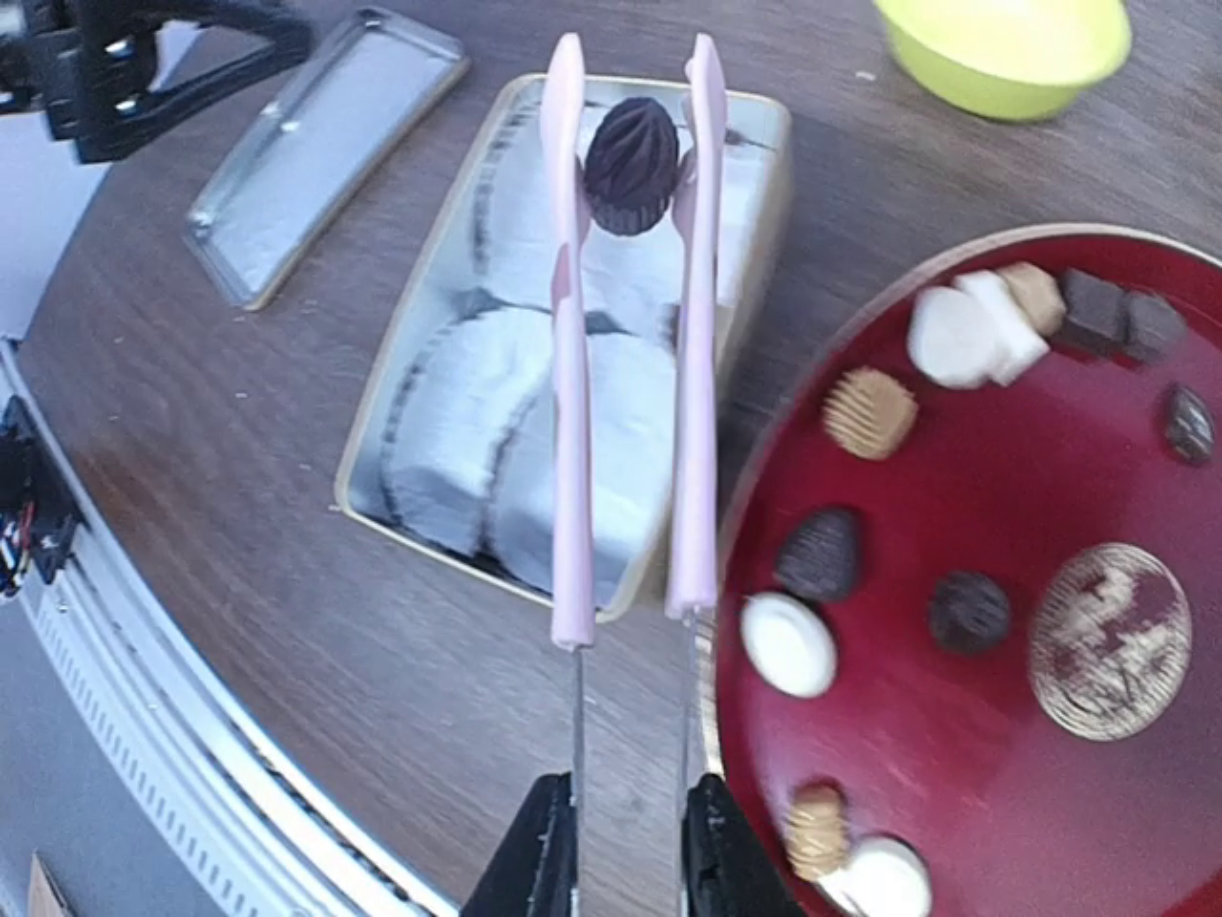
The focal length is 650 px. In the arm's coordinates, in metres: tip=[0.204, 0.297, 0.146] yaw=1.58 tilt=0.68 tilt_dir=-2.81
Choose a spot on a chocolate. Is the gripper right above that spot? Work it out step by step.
Chocolate: at (821, 554)
Where the gripper would land: (720, 698)
Offset right in the picture ≈ 0.034 m
Offset up in the picture ≈ 0.045 m
Picture right, in the arm's axes = (cos(yaw), sin(yaw)) = (cos(1.58), sin(1.58)) = (-0.009, 1.000)
Picture up, in the arm's axes = (-sin(yaw), cos(yaw)) = (-1.000, -0.009)
Move = offset right × picture right + offset up × picture up = 0.034 × (-0.009, 1.000) + 0.045 × (-1.000, -0.009) = (-0.045, 0.034) m
New position = tip + move = (0.204, 0.297) + (-0.045, 0.034) = (0.159, 0.331) m
Distance to move = √((-0.045)² + 0.034²) = 0.056 m
Lined up (within 0.02 m)? 0.056 ≥ 0.02, so no
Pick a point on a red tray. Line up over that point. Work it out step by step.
Red tray: at (1028, 820)
Where the gripper would land: (720, 698)
Offset right in the picture ≈ 0.112 m
Offset up in the picture ≈ -0.060 m
Picture right, in the arm's axes = (cos(yaw), sin(yaw)) = (cos(1.58), sin(1.58)) = (-0.009, 1.000)
Picture up, in the arm's axes = (-sin(yaw), cos(yaw)) = (-1.000, -0.009)
Move = offset right × picture right + offset up × picture up = 0.112 × (-0.009, 1.000) + (-0.060) × (-1.000, -0.009) = (0.059, 0.113) m
New position = tip + move = (0.204, 0.297) + (0.059, 0.113) = (0.263, 0.410) m
Distance to move = √(0.059² + 0.113²) = 0.127 m
Lined up to begin with (within 0.02 m)? 0.127 ≥ 0.02, so no
